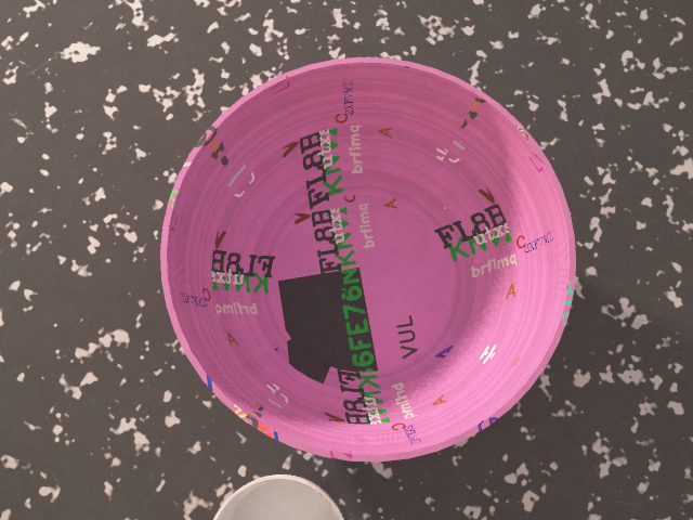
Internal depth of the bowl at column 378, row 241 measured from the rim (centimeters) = 8
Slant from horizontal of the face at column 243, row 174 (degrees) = 65
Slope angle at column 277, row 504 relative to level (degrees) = 0
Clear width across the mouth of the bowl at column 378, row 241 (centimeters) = 17
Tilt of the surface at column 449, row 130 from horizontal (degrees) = 70
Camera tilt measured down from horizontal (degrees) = 77
